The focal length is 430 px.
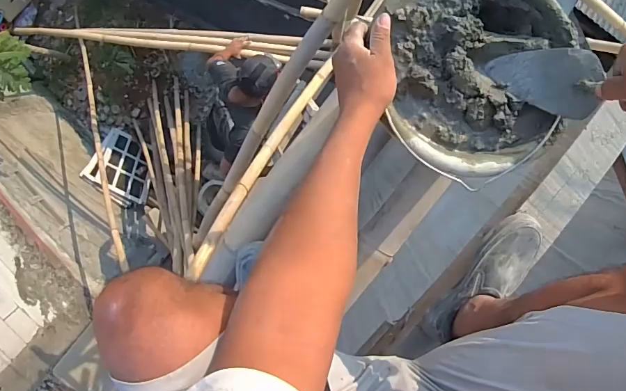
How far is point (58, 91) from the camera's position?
18.175 ft

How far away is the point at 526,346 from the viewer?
1.211ft

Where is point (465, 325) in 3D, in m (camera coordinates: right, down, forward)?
(0.221, 0.206, 0.609)

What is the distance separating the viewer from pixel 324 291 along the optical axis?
32.8 centimetres

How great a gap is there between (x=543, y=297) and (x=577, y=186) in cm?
36.6

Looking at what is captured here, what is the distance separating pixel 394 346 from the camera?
2.476 feet

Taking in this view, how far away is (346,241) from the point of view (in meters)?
0.371

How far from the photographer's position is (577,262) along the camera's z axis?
3.238 feet

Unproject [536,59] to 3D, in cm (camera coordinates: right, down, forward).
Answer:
(25.9, -15.9, 43.6)

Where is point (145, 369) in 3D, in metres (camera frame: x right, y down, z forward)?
(-0.130, 0.129, 0.282)

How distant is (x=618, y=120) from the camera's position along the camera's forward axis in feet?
2.059

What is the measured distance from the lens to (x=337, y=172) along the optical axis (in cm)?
38.6

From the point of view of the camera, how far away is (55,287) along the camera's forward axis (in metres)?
2.872
